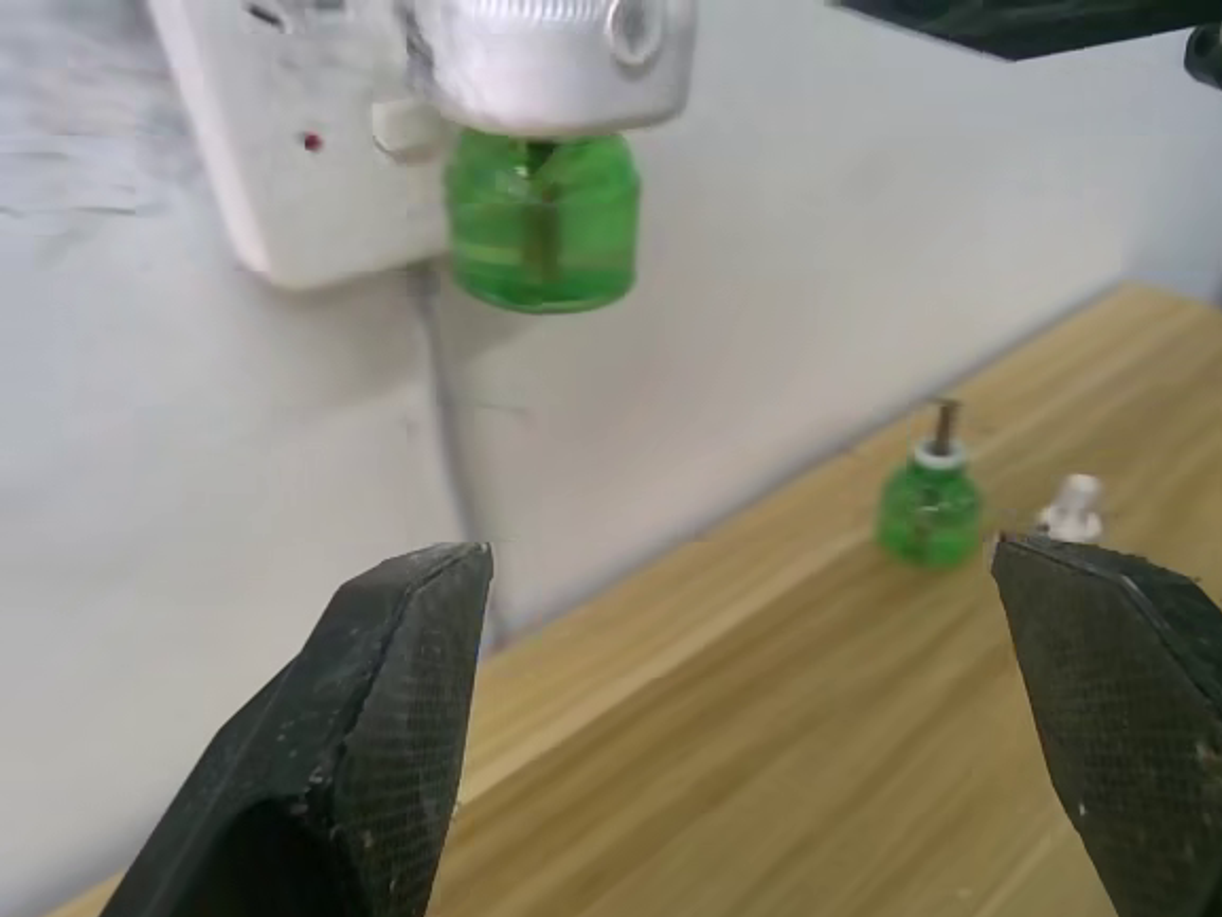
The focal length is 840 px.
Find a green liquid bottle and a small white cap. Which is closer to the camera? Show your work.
Green liquid bottle: at (538, 217), depth ≈ 16.3 cm
Small white cap: at (1072, 505), depth ≈ 35.8 cm
Depths: 16.3 < 35.8
Answer: green liquid bottle
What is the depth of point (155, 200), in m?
0.192
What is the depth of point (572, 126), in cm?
14.2
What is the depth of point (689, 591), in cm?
35.9
